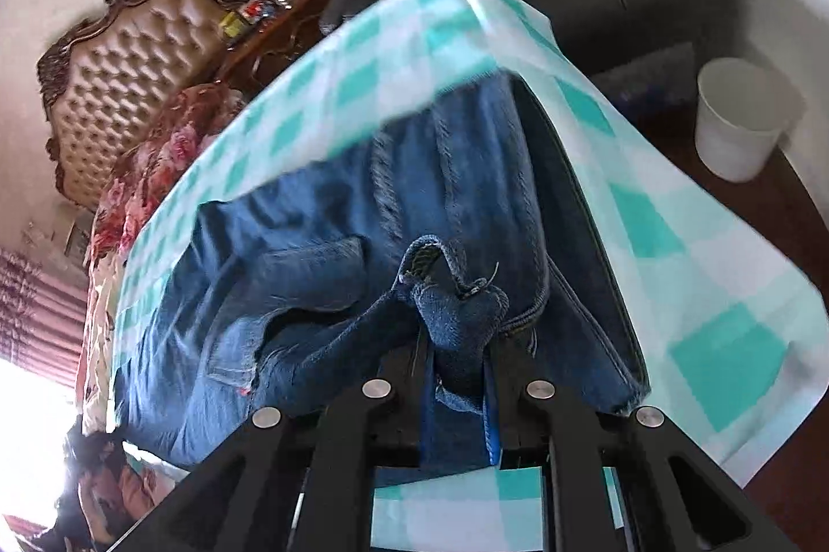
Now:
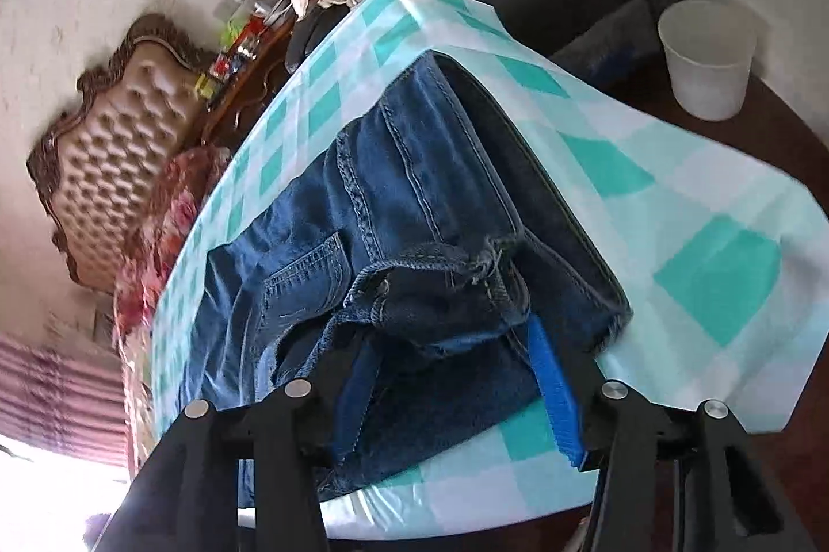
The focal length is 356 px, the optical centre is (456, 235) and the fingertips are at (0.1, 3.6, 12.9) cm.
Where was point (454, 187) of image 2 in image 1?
[496, 237]
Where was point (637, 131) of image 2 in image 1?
[675, 192]
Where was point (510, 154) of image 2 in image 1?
[565, 204]
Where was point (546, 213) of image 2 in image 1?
[590, 274]
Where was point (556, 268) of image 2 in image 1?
[588, 333]
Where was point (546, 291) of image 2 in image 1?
[578, 355]
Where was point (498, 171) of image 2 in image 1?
[546, 227]
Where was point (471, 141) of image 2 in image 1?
[525, 189]
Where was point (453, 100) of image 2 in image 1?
[519, 139]
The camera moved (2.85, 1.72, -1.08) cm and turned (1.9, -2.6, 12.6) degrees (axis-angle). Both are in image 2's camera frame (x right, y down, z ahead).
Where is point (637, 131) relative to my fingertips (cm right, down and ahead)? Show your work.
Match in image 1: (675, 192)
Lens distortion: too large to triangulate
Depth ≈ 23.0 cm
Right of the camera ≈ 13.4 cm
Down from the camera ≈ -7.6 cm
Offset = (right, down, depth) - fingertips = (13.4, -7.6, 23.0) - (0.1, 3.6, 12.9) = (13.3, -11.2, 10.1) cm
If I closed now, would that point be between the fingertips? no
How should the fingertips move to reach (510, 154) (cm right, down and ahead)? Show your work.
Match in image 1: (565, 204)
Lens distortion: small
Without the rotation = (565, 204) rotated by (-1.9, 2.6, -12.6) degrees = (574, 190)
Parallax in x = 574 - 510 = 64 px
Pixels from centre = 574 - 456 = 118 px
Depth = (focal length · move right - pixels from centre · move ahead) / parallax = (356 · 2.85 - 118 · (-1.08)) / 64 = (1014.6 - (-127.44)) / 64 = 1142.04 / 64 = 17.8 cm
Right of the camera ≈ 2.8 cm
Down from the camera ≈ -4.2 cm
Offset = (right, down, depth) - fingertips = (2.8, -4.2, 17.8) - (0.1, 3.6, 12.9) = (2.7, -7.8, 4.9) cm
If I closed now, would that point be between the fingertips? no
